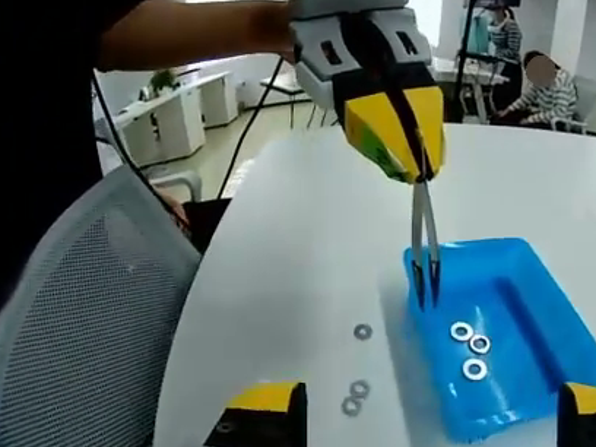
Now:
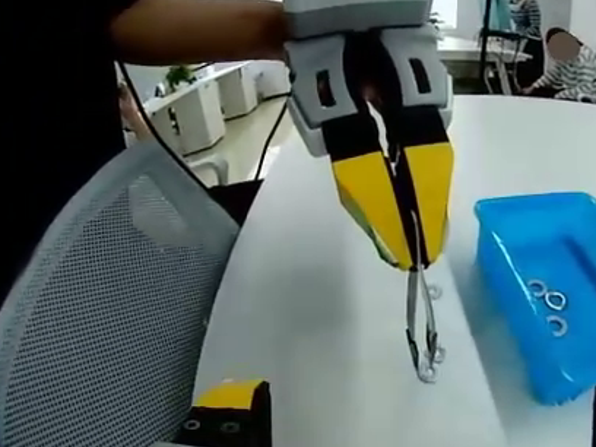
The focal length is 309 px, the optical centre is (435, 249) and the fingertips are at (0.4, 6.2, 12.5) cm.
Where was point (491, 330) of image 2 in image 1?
[414, 372]
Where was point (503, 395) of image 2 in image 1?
[419, 433]
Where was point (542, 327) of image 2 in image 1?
[460, 372]
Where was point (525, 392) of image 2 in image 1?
[440, 431]
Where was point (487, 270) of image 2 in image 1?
[415, 314]
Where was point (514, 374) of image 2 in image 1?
[431, 414]
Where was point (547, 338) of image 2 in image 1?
[462, 382]
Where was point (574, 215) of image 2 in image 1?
[509, 260]
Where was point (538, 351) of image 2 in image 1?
[445, 397]
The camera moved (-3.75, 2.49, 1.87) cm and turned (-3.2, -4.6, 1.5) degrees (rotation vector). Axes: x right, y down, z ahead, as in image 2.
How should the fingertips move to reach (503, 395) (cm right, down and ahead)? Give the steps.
In image 1: (419, 433)
Lens distortion: too large to triangulate
Depth ≈ 18.2 cm
Right of the camera ≈ 4.4 cm
Down from the camera ≈ 9.5 cm
Offset = (right, down, depth) - fingertips = (4.4, 9.5, 18.2) - (0.4, 6.2, 12.5) = (4.0, 3.3, 5.7) cm
Between the fingers? no
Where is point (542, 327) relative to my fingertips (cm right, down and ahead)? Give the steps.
In image 1: (460, 372)
Lens distortion: too large to triangulate
Depth ≈ 16.4 cm
Right of the camera ≈ 6.1 cm
Down from the camera ≈ 4.5 cm
Offset = (right, down, depth) - fingertips = (6.1, 4.5, 16.4) - (0.4, 6.2, 12.5) = (5.7, -1.7, 3.9) cm
Between the fingers? no
